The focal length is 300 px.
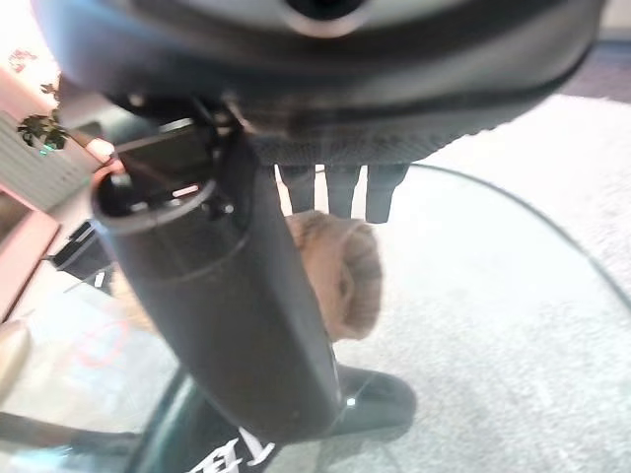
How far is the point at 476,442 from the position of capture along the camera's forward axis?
360mm

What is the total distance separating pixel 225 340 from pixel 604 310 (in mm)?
501

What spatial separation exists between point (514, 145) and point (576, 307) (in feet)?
1.260

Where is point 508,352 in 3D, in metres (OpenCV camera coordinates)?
(0.263, 0.143, 0.405)

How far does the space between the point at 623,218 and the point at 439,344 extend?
32.5 cm

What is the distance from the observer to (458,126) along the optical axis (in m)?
0.059

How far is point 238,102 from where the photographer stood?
5.1 cm

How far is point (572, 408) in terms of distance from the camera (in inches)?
13.20

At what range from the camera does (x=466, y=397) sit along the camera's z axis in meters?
0.396

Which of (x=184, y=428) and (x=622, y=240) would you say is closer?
(x=184, y=428)

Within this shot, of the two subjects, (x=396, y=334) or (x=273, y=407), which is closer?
(x=273, y=407)

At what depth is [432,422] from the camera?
397 millimetres

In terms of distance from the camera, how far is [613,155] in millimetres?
491

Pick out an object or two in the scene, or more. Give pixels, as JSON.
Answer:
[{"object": "cloth", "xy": [341, 270]}]

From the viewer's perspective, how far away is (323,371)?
8.4 centimetres

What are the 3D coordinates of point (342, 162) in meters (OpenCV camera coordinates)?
(0.007, -0.021, 0.073)

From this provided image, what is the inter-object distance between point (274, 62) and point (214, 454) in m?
0.191

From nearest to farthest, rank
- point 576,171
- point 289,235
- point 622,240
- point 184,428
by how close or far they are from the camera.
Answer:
point 289,235 → point 184,428 → point 622,240 → point 576,171
